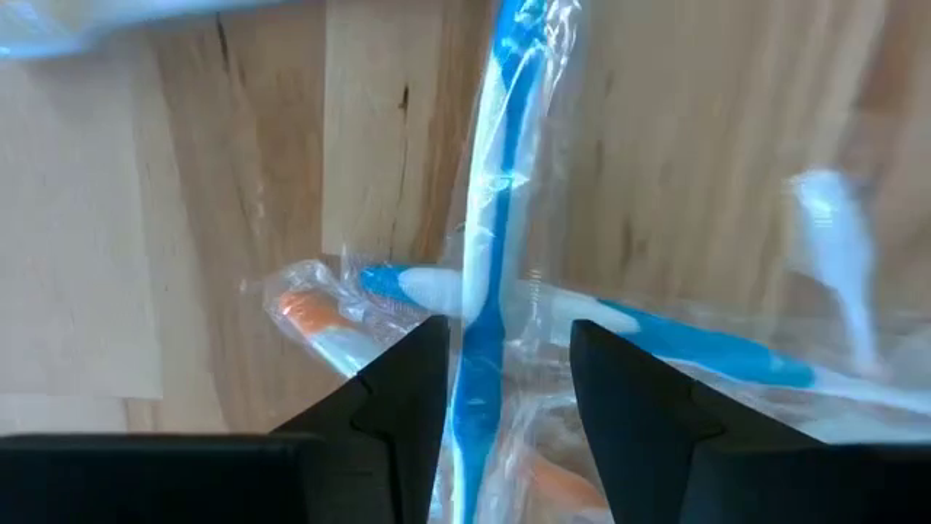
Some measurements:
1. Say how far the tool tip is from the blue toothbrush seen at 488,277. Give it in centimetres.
1.7 centimetres
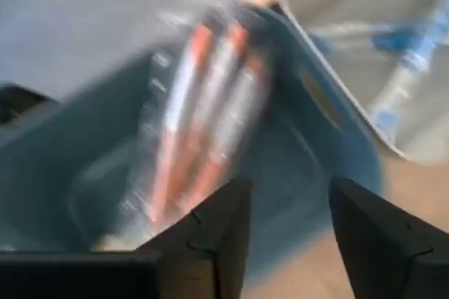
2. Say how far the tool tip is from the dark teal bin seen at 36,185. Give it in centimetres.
16.9 centimetres
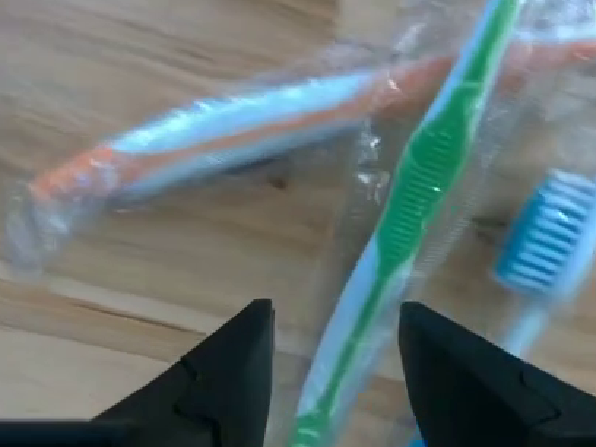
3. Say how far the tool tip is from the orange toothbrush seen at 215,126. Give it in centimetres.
5.2 centimetres
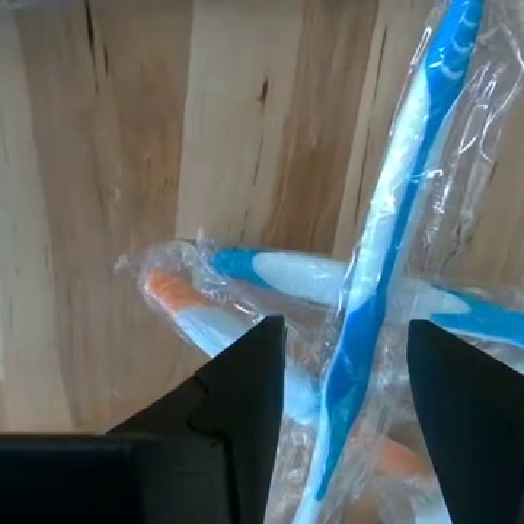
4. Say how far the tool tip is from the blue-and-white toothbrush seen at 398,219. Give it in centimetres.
3.3 centimetres
